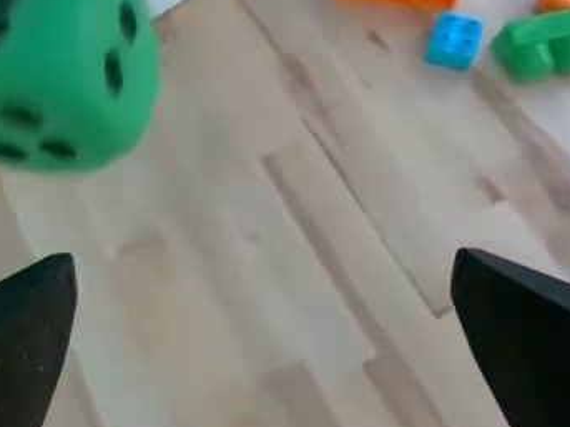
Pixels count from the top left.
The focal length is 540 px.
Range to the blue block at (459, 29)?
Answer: 39.1 cm.
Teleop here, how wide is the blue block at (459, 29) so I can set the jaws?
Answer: 3.2 cm.
